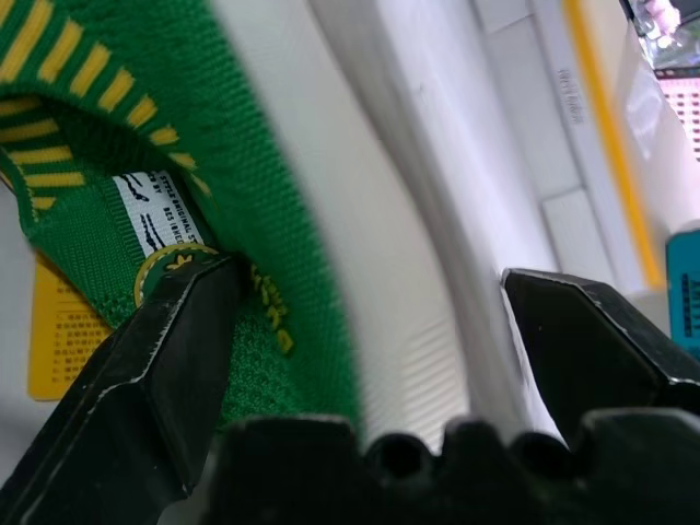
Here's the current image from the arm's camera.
Roughly how far is the spot at (218,210) from the spot at (511,364) in the actual scene? No need to be exact. Reply in plain English.
Answer:
roughly 7 centimetres
Let me know the depth of the spot at (19,50). No need to be exact. Reply in plain English.
Answer:
It's about 8 centimetres away.
The spot at (130,186) is how far from the spot at (19,50)? No need to be exact. Reply in plain English.
Answer:
That's roughly 3 centimetres.
Tell me the distance between the camera and the spot at (536,296). No need to be exact. Reply in plain English.
Answer:
That's 9 centimetres.
Range to the spot at (587,343)? No need to be exact. Reply in plain English.
Answer:
Approximately 7 centimetres.
Depth of the spot at (130,186) from the viewer? No need to be exact. Reply in plain English.
Answer:
10 centimetres.
